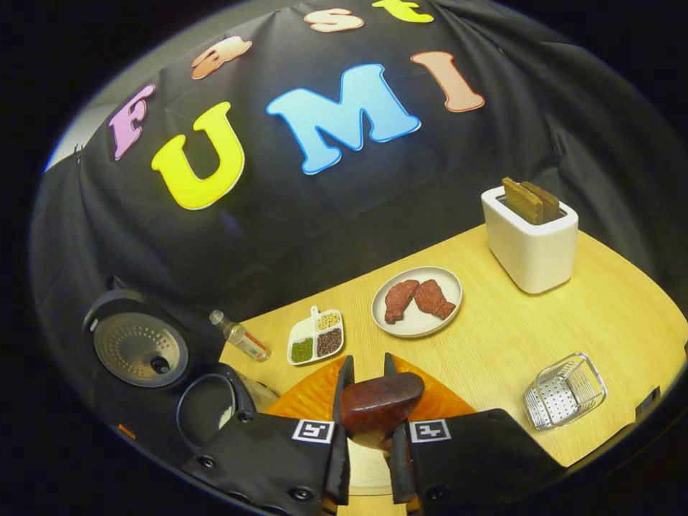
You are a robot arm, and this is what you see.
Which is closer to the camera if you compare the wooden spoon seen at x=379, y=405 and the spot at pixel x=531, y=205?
the wooden spoon seen at x=379, y=405
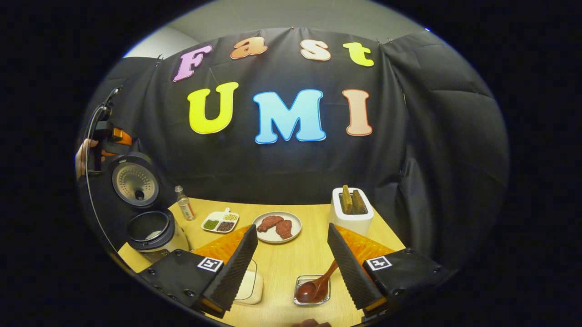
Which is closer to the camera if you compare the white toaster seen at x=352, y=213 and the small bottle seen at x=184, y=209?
the white toaster
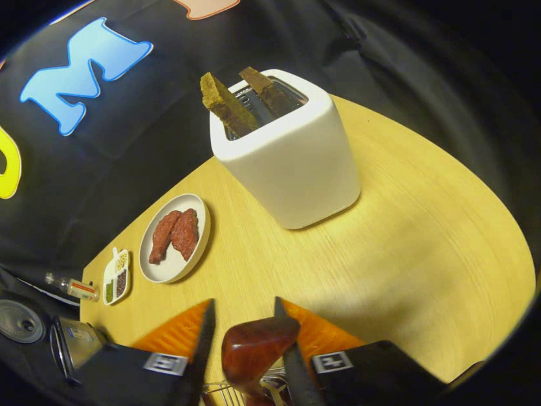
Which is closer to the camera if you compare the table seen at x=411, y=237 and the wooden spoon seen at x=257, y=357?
the wooden spoon
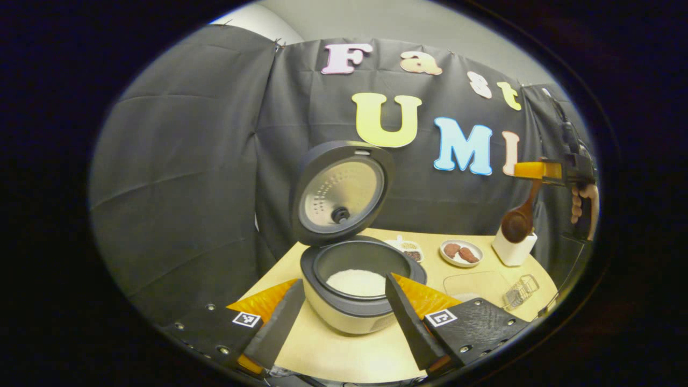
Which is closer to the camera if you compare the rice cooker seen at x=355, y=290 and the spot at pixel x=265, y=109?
the rice cooker seen at x=355, y=290
